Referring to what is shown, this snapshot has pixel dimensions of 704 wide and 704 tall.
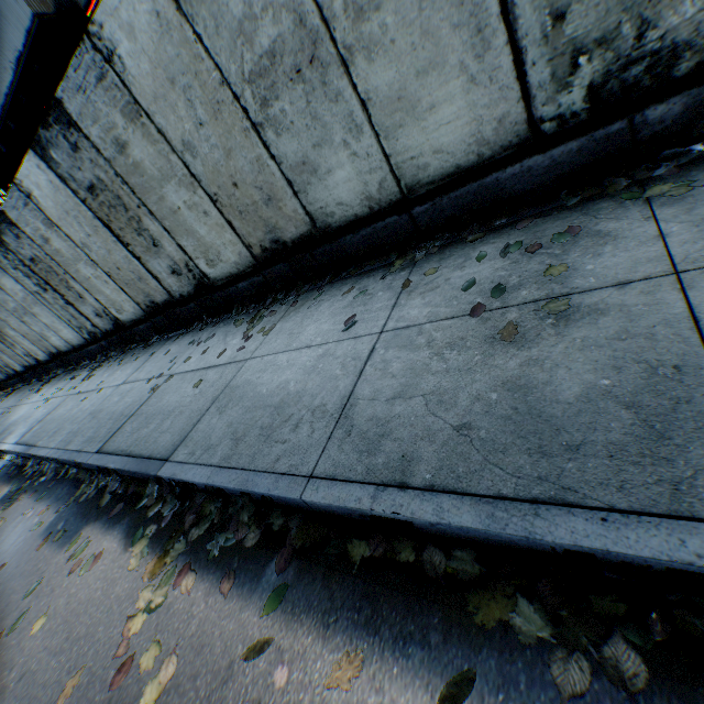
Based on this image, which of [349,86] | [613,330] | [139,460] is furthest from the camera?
[139,460]

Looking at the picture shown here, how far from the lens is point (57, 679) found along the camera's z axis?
2.22 meters

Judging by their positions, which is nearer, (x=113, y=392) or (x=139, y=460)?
(x=139, y=460)

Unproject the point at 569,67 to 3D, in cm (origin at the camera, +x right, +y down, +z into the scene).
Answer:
(157, -206, 254)

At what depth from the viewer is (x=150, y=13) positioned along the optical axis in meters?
3.34

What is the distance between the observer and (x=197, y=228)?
506 centimetres

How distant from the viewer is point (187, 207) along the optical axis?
4.85 m

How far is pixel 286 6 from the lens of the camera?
9.55 feet

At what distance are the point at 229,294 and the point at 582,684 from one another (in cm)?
577

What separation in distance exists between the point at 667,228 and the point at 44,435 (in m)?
9.04

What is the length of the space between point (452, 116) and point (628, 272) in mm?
1983

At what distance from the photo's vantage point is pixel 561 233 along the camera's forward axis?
2602mm

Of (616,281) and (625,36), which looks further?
(625,36)

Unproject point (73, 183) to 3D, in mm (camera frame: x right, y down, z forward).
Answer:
(-4267, -2584, 5387)

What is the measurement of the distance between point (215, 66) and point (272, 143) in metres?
0.81

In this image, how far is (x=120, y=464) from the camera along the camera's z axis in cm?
370

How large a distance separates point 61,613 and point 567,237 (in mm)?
4718

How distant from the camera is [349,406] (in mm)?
2428

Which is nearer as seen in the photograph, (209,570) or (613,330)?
(613,330)

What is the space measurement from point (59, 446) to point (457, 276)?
247 inches

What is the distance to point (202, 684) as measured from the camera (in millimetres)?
1718

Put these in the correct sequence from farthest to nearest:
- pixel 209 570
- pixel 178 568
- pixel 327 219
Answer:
1. pixel 327 219
2. pixel 178 568
3. pixel 209 570

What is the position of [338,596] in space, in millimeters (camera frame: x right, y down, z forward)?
(-66, 1180, 1697)
